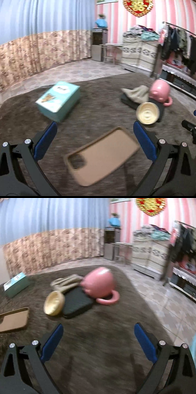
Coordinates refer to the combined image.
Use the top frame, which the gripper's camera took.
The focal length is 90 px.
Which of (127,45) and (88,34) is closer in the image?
(127,45)

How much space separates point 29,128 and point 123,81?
0.37m

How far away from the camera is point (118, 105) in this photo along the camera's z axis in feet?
0.90

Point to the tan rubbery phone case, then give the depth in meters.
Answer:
[102, 156], 0.155 meters

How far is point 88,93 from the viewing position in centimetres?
30.7

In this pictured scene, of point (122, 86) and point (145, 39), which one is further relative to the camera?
point (145, 39)

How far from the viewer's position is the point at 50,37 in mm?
1622

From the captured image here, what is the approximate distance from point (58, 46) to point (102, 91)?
7.464ft

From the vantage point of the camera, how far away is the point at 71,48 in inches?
87.94

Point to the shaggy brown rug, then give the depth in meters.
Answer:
(94, 105), 0.269 meters

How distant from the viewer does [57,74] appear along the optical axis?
1779mm

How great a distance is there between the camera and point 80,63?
2376 millimetres

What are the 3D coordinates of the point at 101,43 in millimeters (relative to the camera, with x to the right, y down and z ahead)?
(116, -1543, 2307)

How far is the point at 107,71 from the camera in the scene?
76.63 inches

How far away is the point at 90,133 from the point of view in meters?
0.20

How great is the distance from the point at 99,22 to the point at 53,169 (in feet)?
9.70

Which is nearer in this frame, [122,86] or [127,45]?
[122,86]

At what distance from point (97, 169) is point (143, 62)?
2044 millimetres

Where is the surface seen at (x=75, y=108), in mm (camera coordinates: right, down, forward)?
(-62, 29, 256)
